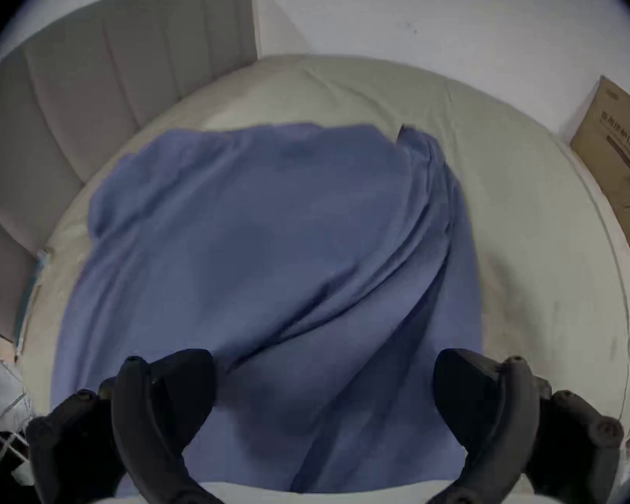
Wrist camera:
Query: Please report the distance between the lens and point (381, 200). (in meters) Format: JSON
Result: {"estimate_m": 0.177}
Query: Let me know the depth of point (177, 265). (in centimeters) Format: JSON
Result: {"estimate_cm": 15.8}
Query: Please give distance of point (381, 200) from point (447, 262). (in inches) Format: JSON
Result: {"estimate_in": 3.0}
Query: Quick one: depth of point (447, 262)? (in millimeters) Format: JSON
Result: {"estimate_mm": 157}
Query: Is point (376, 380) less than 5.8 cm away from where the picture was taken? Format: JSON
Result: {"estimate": false}
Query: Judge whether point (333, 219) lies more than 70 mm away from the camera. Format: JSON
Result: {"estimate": true}
